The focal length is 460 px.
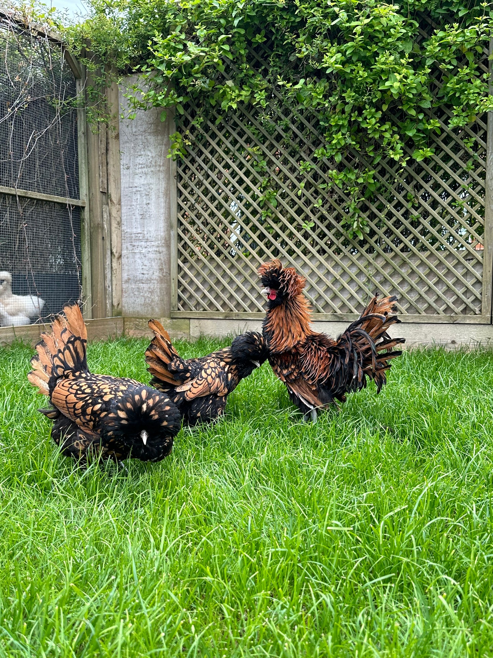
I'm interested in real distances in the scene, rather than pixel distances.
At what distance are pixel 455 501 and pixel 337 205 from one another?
3620mm

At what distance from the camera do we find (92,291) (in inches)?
206

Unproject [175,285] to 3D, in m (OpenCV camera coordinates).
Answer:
(-0.81, -0.50, 5.29)

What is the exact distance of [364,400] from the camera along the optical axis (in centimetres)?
291

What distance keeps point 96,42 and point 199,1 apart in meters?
1.27

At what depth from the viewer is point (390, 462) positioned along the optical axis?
1898 mm

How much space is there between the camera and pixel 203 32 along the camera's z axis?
14.2ft

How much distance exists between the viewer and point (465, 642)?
1021 millimetres

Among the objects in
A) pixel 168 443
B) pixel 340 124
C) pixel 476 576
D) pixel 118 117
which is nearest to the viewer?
pixel 476 576

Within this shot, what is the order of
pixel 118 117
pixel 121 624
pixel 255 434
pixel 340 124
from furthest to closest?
pixel 118 117, pixel 340 124, pixel 255 434, pixel 121 624

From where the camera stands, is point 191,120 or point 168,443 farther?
point 191,120

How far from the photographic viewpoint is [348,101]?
4.16m

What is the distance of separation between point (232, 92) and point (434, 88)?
194cm

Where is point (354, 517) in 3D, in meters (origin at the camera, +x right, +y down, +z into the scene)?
(0.35, 0.61, 1.49)

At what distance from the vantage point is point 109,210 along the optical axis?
5387 millimetres

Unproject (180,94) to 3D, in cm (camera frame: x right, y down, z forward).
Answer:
(-70, -251, 491)

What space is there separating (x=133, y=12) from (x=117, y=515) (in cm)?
506

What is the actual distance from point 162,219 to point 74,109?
1.46m

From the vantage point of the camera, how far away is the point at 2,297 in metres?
4.21

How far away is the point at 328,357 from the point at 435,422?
0.65 m

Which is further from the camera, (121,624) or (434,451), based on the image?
(434,451)

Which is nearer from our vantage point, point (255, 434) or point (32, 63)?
point (255, 434)

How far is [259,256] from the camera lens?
16.7 ft
